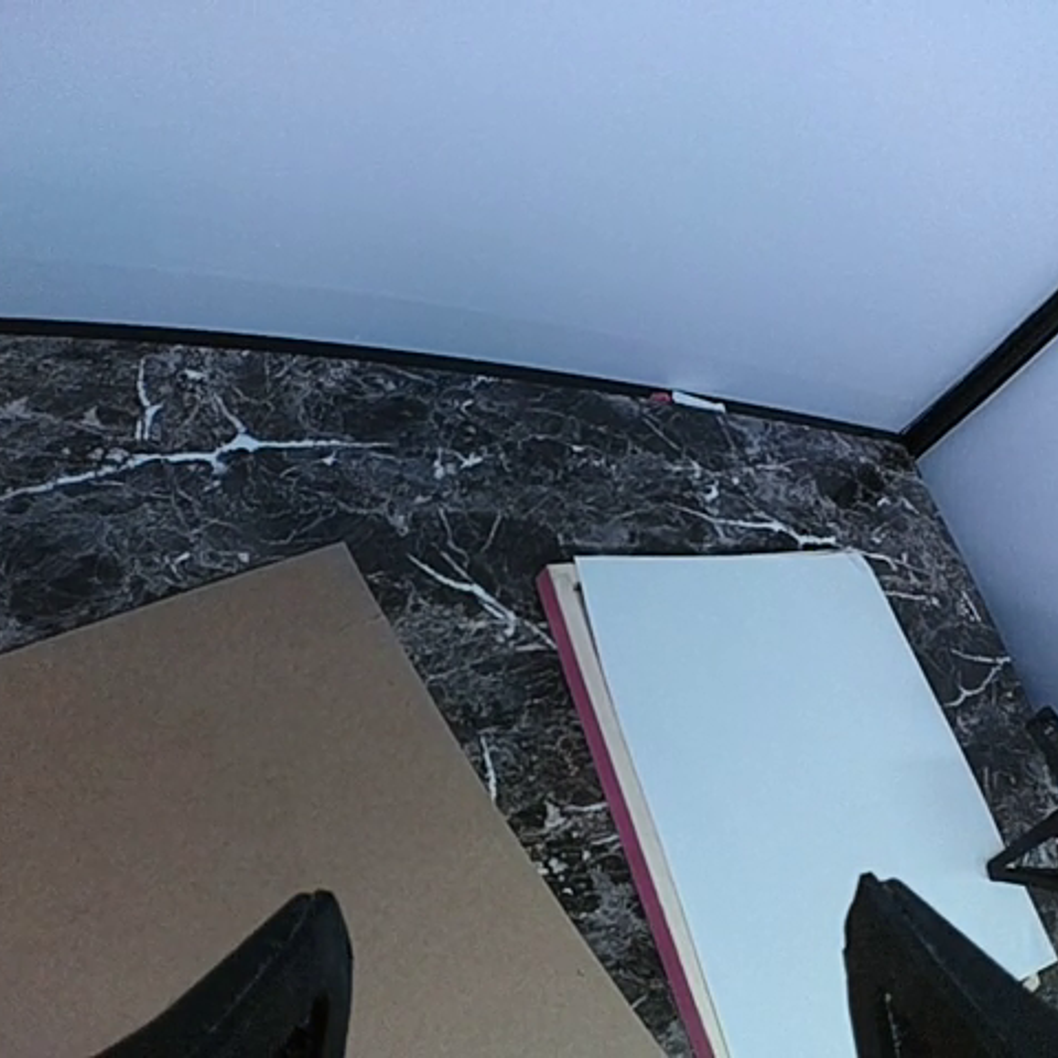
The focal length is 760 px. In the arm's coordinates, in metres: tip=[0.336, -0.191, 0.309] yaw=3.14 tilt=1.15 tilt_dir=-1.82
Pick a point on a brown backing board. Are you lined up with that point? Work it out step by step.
Brown backing board: at (128, 783)
Going straight down, the gripper lands at: (302, 989)
Offset right in the picture ≈ -0.101 m
Offset up in the picture ≈ 0.084 m
Picture right, in the arm's axes = (cos(yaw), sin(yaw)) = (cos(3.14), sin(3.14)) = (-1.000, 0.002)
Picture up, in the arm's axes = (-sin(yaw), cos(yaw)) = (-0.002, -1.000)
Move = offset right · picture right + offset up · picture up = -0.101 · (-1.000, 0.002) + 0.084 · (-0.002, -1.000) = (0.101, -0.084) m
New position = tip + move = (0.336, -0.191) + (0.101, -0.084) = (0.437, -0.275) m
Distance to move = √(0.101² + (-0.084)²) = 0.131 m
Lined up (within 0.02 m)? 0.131 ≥ 0.02, so no
